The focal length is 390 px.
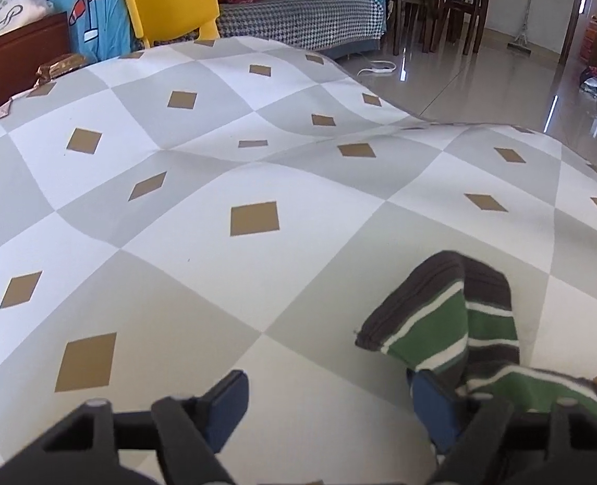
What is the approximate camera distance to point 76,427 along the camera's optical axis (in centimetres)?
7.7

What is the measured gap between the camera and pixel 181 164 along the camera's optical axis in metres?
0.465

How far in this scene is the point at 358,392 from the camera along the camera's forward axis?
0.220 metres

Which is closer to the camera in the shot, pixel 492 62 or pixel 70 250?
pixel 70 250

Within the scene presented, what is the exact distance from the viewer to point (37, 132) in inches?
17.81

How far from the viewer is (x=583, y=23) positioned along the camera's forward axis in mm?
3120

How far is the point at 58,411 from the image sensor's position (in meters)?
0.199

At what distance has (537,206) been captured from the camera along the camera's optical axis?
428mm

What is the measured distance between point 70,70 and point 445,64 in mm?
2171

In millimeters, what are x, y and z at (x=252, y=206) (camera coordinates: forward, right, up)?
(366, -44, 35)

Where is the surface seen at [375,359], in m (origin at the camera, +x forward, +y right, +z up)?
(0.239, 0.049, -0.075)

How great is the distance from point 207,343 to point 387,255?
16.0 cm

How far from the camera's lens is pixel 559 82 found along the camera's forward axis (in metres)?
2.536

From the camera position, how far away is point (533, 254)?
32.1 cm

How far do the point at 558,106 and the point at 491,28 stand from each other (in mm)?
2433

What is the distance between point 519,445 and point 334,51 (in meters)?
1.843

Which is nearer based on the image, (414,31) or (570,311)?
(570,311)

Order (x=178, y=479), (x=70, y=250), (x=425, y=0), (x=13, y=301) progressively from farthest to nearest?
(x=425, y=0) > (x=70, y=250) > (x=13, y=301) > (x=178, y=479)

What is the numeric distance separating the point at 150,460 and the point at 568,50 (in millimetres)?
5109

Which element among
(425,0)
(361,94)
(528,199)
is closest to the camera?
(528,199)

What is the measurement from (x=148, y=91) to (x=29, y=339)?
47.2 cm

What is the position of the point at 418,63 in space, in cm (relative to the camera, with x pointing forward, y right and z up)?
(205.0, 67.8, 107.5)

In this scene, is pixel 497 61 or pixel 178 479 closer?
pixel 178 479
